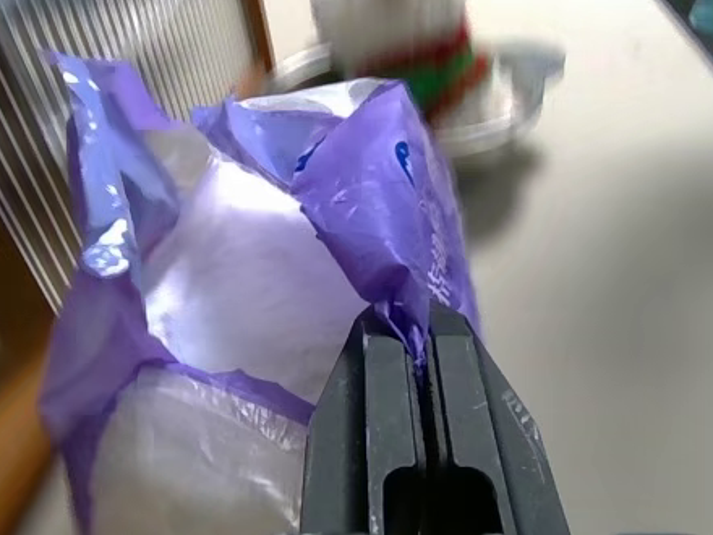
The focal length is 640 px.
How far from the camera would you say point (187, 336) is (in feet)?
0.460

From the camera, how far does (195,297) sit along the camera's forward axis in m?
0.148

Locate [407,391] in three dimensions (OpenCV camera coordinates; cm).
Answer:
(0.7, 1.6, 8.4)

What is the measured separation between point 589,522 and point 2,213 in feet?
0.682

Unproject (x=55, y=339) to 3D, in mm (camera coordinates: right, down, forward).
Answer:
(-66, 16, 140)

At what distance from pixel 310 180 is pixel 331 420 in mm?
59

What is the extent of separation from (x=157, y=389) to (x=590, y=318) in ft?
0.542

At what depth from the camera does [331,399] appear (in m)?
0.084

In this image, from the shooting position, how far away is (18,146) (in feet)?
0.727

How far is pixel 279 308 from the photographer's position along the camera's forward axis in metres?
0.136

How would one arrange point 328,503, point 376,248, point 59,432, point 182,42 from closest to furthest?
point 328,503 → point 376,248 → point 59,432 → point 182,42

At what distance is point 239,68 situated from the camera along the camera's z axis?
0.420 m

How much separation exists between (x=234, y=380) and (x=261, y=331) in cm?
1.2

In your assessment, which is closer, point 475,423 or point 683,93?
point 475,423

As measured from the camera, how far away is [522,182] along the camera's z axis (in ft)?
1.046

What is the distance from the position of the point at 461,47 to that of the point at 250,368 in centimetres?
22.8

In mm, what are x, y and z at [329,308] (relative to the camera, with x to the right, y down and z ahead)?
(-5, 9, 131)

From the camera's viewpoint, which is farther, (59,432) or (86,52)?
(86,52)

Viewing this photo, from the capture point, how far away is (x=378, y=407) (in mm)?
80

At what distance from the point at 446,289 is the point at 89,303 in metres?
0.073

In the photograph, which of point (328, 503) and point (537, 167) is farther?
point (537, 167)

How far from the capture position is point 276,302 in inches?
5.41

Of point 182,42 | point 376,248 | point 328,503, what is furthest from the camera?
point 182,42
